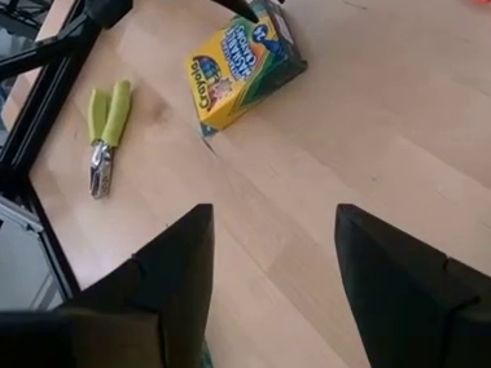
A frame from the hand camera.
* **the yellow-and-green cardboard crayon box measured width:** 4.0 inches
* **estimated depth of the yellow-and-green cardboard crayon box:** 13.7 inches
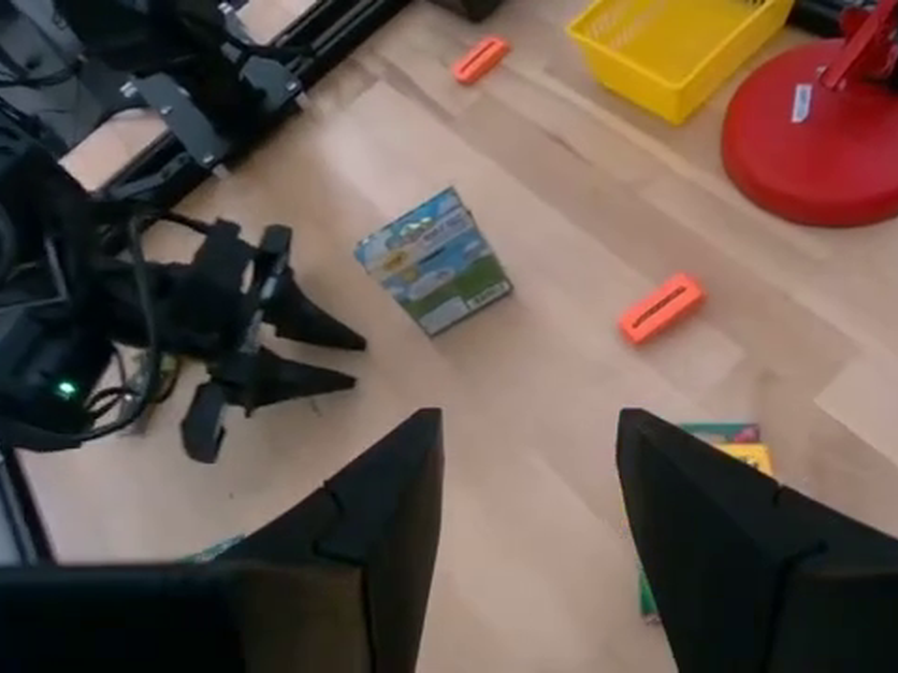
* **the box located at (429, 258) measured width:** 2.8 inches
* **estimated depth of the box located at (429, 258):** 15.5 inches
